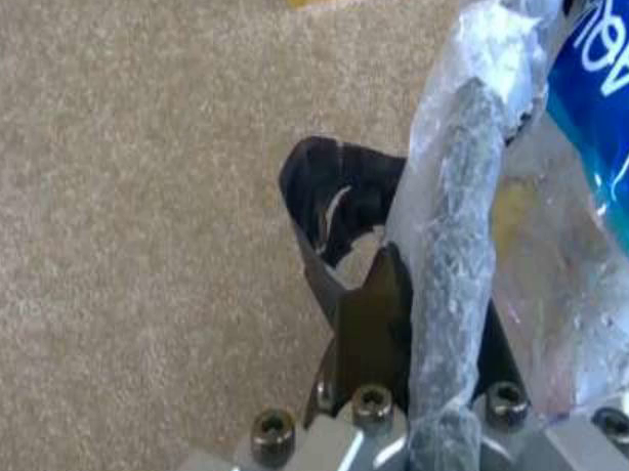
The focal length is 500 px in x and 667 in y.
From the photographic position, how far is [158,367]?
1.275 feet

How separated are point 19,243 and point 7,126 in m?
0.079

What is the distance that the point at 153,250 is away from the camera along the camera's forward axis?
0.416 meters

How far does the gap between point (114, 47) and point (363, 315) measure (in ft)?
1.383

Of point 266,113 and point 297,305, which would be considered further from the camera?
point 266,113

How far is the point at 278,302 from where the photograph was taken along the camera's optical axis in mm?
415

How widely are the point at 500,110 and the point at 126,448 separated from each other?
0.341 meters

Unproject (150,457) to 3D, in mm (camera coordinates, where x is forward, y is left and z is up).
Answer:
(369, 120, -122)

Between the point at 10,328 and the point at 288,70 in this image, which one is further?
the point at 288,70

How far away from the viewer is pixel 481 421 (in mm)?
96

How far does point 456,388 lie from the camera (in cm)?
9.7

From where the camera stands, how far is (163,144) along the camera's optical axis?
0.445 metres

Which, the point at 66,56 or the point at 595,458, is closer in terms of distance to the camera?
the point at 595,458

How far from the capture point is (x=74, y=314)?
393 millimetres

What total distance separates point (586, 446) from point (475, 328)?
0.029 meters

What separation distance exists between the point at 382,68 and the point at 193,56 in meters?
0.179

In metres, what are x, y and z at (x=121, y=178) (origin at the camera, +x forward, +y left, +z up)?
(0.431, 0.158, 0.034)

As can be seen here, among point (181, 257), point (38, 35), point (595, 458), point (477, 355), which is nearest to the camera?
point (595, 458)

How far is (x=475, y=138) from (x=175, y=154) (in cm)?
36.8

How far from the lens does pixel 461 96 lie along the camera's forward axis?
115mm

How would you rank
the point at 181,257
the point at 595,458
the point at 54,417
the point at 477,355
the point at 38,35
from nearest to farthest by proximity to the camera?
the point at 595,458 → the point at 477,355 → the point at 54,417 → the point at 181,257 → the point at 38,35

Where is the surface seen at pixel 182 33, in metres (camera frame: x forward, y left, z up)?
(0.482, 0.119, 0.139)

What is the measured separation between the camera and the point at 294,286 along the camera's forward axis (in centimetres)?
42.0
